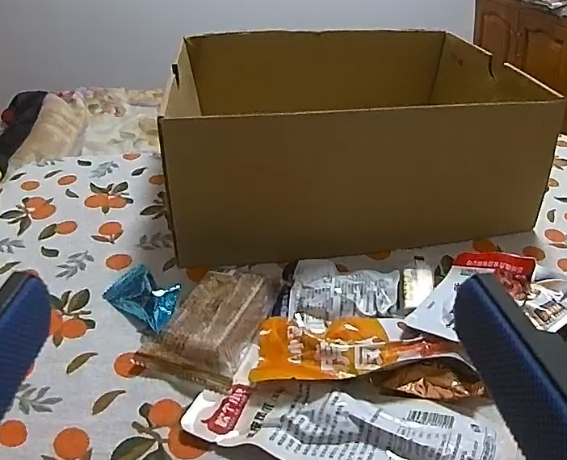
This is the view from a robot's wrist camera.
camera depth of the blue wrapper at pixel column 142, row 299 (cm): 32.1
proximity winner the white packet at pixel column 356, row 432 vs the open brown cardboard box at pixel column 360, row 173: white packet
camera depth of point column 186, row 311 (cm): 30.6
